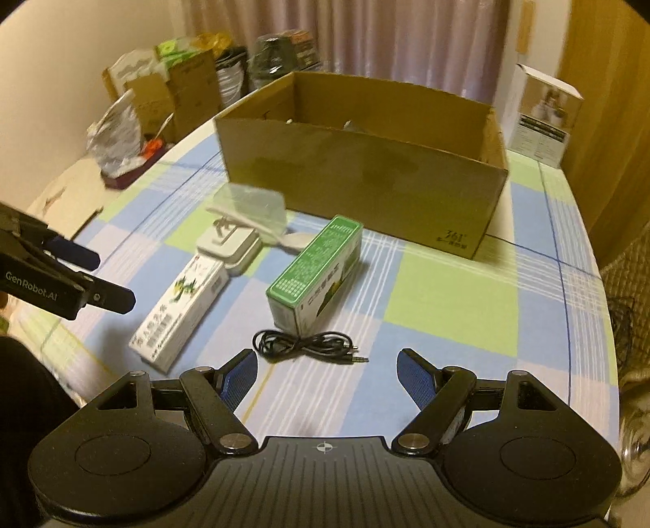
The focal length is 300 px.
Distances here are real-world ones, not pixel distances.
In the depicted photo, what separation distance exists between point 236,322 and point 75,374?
0.212 m

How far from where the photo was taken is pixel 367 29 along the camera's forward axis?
108.4 cm

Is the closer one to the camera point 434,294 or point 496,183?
point 496,183

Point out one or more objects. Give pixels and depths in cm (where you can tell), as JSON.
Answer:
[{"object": "open cardboard box", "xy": [366, 170], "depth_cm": 30.0}, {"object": "long white carton", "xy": [183, 304], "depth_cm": 27.9}, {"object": "white charger dock", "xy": [230, 244], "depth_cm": 32.2}, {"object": "coiled black cable", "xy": [304, 343]}, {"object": "clear plastic container", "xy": [252, 203]}, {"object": "white product box", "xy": [544, 113], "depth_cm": 40.4}]

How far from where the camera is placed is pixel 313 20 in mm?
1113

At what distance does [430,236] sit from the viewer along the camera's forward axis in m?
0.333

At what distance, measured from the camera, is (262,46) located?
0.498 meters

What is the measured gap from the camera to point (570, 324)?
0.268 meters

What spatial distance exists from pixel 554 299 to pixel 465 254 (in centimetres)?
13.2

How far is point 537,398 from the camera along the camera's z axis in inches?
2.70

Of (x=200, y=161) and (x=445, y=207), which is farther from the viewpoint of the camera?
(x=200, y=161)

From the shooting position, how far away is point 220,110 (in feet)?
4.341

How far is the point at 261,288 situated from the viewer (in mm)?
317

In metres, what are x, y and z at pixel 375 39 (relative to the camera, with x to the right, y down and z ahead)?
(0.256, -1.175, 1.120)

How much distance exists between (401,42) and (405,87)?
3.763 ft

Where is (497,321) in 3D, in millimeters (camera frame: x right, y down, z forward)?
(185, 43, 281)

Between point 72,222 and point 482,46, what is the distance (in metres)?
1.882
